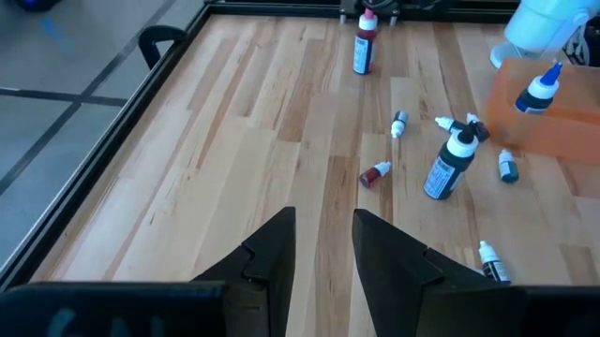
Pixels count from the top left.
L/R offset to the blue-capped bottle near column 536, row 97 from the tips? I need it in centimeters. 27.1 centimeters right
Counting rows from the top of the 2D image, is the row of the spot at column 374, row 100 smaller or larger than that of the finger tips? smaller
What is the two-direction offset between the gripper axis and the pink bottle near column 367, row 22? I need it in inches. 3.5 inches right, 4.4 inches up
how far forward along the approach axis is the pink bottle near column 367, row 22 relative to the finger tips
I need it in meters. roughly 0.422 meters
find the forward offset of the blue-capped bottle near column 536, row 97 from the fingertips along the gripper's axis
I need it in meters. roughly 0.275 meters
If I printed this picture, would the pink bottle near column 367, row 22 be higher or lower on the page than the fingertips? higher
